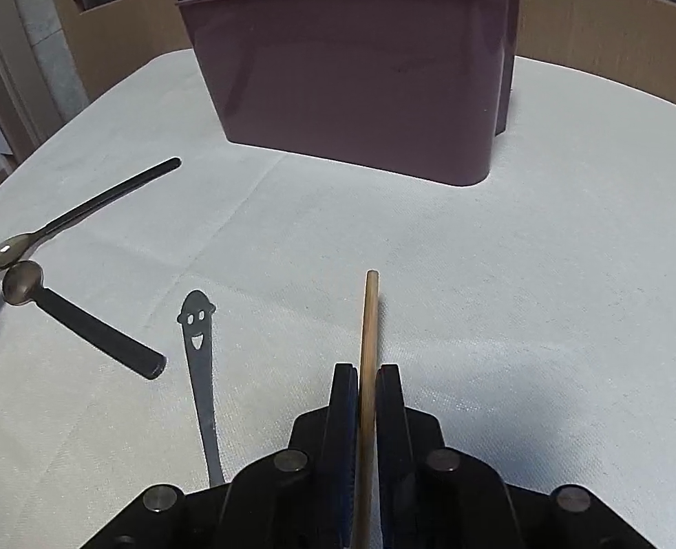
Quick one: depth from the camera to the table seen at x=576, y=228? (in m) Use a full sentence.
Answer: The picture puts the table seen at x=576, y=228 at a depth of 0.180 m.
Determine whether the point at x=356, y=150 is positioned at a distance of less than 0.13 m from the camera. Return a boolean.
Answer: false
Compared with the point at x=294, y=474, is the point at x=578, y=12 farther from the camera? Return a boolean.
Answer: true
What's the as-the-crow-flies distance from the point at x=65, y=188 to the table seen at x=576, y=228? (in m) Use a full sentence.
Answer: A straight line from the point at x=65, y=188 to the table seen at x=576, y=228 would be 0.344 m long.
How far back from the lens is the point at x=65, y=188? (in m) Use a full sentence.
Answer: The point at x=65, y=188 is at a depth of 0.276 m.
